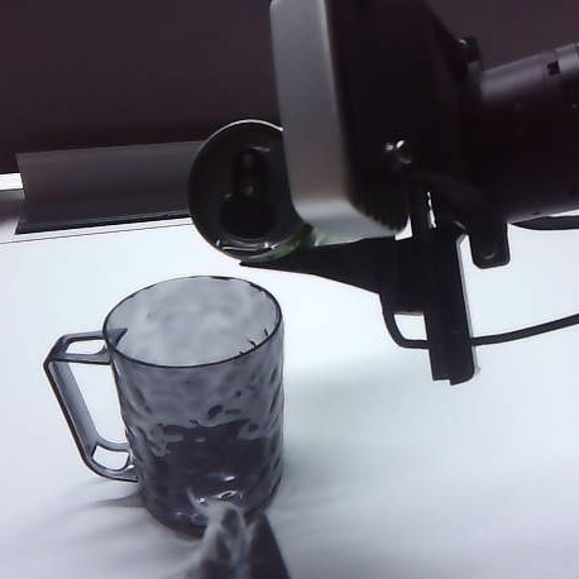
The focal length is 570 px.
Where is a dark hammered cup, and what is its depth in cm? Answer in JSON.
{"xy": [192, 350], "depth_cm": 29.6}
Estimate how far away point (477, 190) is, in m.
0.198
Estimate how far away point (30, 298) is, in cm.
45.6
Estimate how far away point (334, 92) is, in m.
0.135
